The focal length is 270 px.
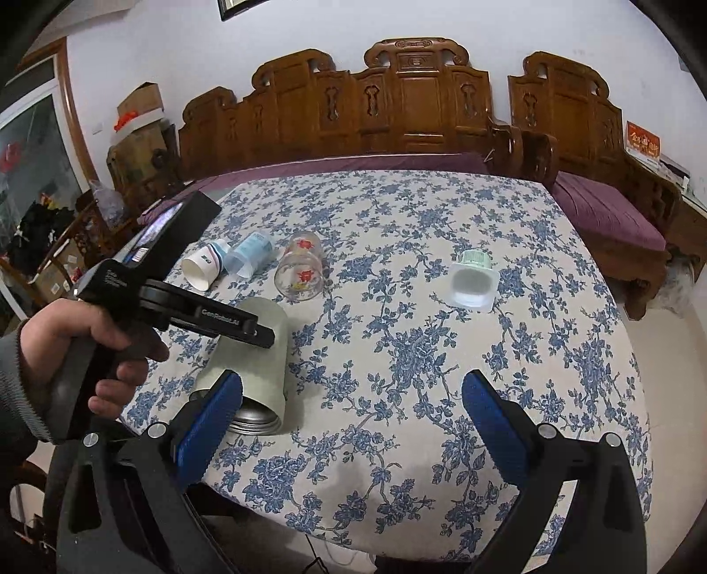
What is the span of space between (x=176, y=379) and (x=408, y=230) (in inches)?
17.31

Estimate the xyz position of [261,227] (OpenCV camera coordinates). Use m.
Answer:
(-0.201, -0.157, 0.568)

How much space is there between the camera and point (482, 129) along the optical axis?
101.7cm

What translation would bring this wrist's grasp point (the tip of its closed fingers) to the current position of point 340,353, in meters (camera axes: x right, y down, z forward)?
(-0.014, 0.027, 0.178)

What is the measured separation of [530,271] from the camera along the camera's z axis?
35.2 centimetres

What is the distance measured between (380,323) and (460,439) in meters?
0.167

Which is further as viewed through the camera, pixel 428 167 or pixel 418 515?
pixel 428 167

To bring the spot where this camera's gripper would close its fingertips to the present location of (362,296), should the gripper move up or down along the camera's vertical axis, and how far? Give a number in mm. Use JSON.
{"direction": "up", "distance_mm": 38}

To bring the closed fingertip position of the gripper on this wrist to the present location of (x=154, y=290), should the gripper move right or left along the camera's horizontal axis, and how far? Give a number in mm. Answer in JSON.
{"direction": "left", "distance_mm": 117}

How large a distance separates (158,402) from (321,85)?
5.076 feet

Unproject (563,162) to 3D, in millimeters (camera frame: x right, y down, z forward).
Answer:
(1066, -683, 930)

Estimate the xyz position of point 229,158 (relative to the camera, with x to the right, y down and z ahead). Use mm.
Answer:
(-830, -944, 1533)

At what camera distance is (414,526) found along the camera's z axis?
0.536ft

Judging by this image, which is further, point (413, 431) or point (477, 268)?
point (477, 268)

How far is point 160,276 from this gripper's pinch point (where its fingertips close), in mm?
131

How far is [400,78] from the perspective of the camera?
1.008 metres

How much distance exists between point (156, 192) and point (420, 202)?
6.335ft

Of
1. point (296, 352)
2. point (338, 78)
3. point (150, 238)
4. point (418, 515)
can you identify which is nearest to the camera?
point (150, 238)

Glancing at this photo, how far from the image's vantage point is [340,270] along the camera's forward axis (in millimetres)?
415

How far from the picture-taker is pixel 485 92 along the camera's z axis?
0.908m

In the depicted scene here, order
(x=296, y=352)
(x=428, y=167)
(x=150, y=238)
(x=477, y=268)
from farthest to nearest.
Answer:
(x=428, y=167)
(x=296, y=352)
(x=477, y=268)
(x=150, y=238)

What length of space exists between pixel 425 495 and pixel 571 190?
1.104 m

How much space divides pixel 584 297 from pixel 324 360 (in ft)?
1.267

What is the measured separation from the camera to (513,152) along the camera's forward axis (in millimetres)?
616

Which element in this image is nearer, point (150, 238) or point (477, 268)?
point (150, 238)

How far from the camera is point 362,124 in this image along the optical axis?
120.1 centimetres

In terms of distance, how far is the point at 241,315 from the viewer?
0.180 metres
